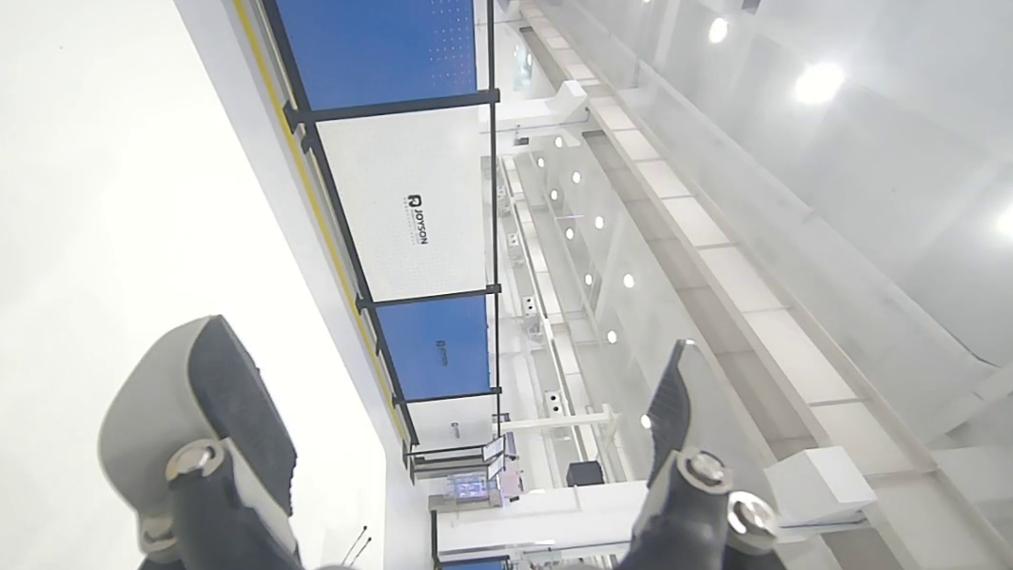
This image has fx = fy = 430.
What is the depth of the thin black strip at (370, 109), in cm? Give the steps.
Real size: about 88.4 cm
Endpoints: (298, 118), (499, 94)
Size in pixels = sqrt((499 - 298)^2 + (118 - 94)^2) = 202 px
Distance from the camera = focal length * real size / size in pixels = 430 * 88.4 / 202 = 188.2 cm
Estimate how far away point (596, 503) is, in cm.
450.6
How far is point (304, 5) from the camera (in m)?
1.641
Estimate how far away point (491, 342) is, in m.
3.083
